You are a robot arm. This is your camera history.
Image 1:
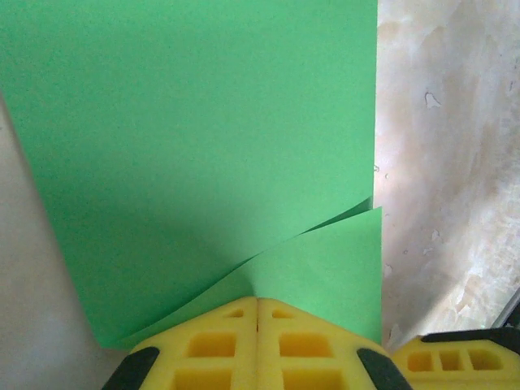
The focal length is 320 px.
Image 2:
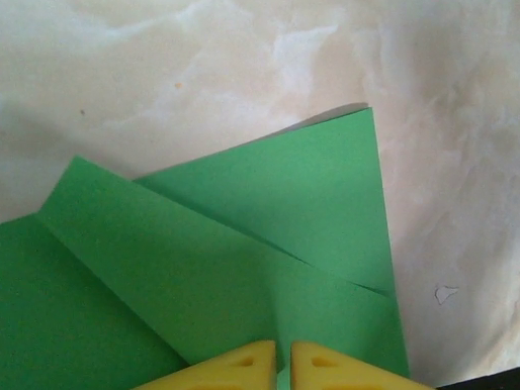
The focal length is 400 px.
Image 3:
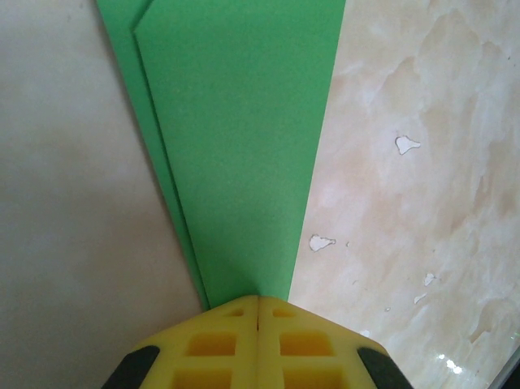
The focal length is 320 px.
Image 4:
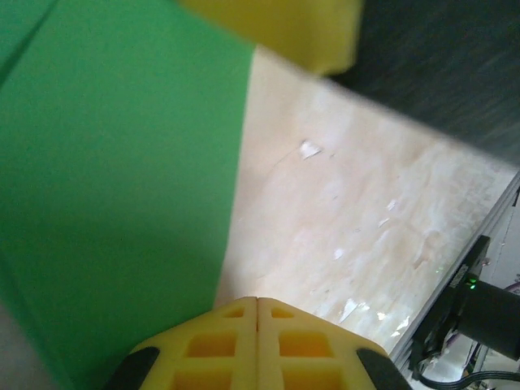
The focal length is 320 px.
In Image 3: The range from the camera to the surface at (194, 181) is 2.9 inches.
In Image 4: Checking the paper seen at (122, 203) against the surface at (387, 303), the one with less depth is the paper seen at (122, 203).
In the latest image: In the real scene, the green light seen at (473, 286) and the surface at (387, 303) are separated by 7.7 inches, point to point.
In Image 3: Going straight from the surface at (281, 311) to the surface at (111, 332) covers 1.6 inches.
